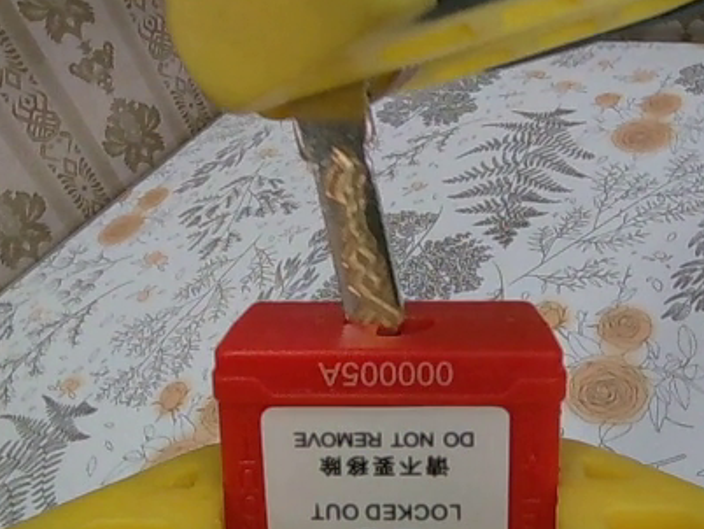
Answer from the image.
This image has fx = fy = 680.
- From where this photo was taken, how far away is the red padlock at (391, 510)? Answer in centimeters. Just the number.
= 7.6
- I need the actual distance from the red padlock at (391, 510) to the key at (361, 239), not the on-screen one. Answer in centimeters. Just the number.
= 3.0
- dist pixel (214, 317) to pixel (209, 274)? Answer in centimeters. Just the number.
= 4.8
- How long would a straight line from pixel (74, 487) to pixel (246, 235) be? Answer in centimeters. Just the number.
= 20.7
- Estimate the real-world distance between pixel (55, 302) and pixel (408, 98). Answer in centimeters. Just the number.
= 33.3
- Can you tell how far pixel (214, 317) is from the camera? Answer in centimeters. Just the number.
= 45.0
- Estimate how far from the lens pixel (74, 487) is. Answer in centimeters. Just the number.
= 37.8
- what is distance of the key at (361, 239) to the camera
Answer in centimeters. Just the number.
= 8.0
